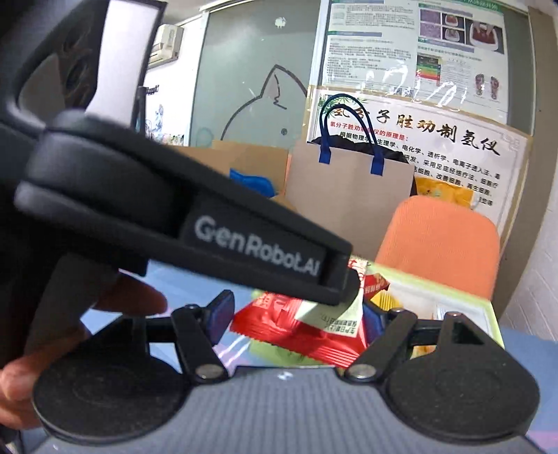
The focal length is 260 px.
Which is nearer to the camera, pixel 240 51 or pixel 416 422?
pixel 416 422

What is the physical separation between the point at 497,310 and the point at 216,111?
1807 mm

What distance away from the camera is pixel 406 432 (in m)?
0.035

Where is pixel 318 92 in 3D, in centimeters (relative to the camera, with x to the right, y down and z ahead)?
(14.3, -61.3, 102.8)

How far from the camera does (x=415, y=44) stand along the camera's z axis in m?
0.754

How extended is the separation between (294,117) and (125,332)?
1240 millimetres

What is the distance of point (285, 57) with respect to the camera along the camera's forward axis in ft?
3.593

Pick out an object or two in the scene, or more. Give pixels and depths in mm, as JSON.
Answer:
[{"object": "red packet", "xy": [296, 325], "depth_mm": 125}]

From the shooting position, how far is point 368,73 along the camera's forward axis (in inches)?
35.37

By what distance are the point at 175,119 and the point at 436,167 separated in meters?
1.657

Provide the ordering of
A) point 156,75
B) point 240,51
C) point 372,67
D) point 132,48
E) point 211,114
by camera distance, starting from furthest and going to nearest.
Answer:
point 156,75, point 211,114, point 240,51, point 372,67, point 132,48

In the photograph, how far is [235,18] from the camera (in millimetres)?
1167

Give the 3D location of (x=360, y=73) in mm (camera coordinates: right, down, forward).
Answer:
(307, -661, 917)

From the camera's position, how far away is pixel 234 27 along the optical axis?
118.8 cm

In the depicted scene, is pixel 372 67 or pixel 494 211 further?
pixel 372 67

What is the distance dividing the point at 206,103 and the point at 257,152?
0.821 meters

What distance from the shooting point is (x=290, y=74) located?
1.106 metres

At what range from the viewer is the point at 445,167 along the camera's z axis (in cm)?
84.6
